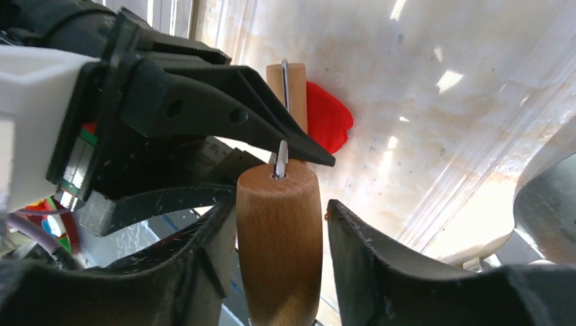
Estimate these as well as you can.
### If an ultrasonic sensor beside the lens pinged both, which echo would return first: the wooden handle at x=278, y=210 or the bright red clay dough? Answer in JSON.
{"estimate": "the wooden handle"}

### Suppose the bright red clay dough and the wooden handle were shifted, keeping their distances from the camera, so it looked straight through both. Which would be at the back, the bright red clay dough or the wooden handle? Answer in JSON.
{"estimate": "the bright red clay dough"}

